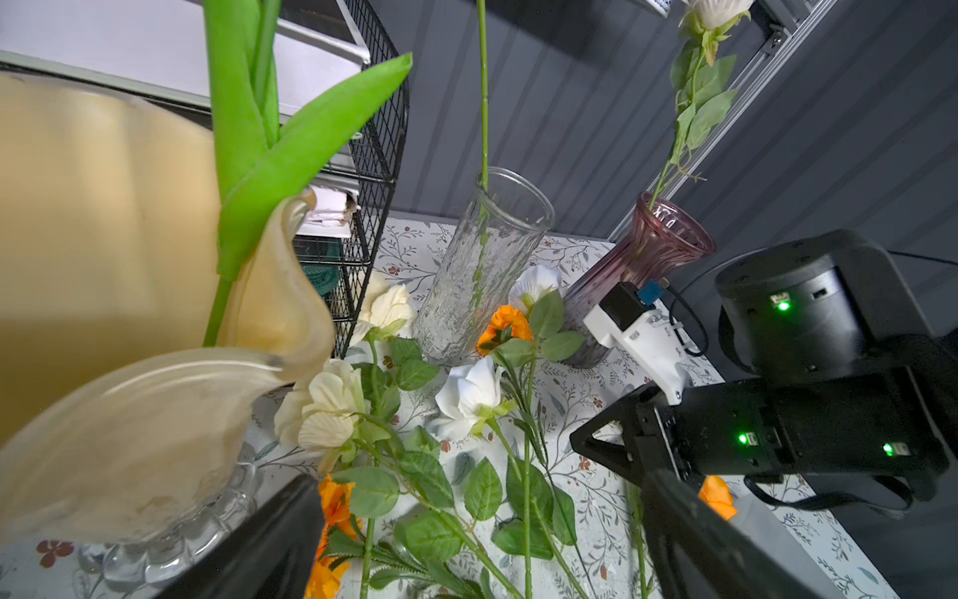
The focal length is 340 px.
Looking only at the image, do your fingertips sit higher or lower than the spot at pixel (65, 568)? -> Higher
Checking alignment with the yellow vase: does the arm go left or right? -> Left
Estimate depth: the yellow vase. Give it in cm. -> 7 cm
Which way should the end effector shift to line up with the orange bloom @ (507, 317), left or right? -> Right
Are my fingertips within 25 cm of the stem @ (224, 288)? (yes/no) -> Yes
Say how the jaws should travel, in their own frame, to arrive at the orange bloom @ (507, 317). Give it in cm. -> Right 3 cm, then down 10 cm, then forward 27 cm
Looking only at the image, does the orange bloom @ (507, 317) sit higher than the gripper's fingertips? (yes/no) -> Yes
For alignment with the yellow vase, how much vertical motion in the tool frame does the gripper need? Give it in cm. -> Up 3 cm
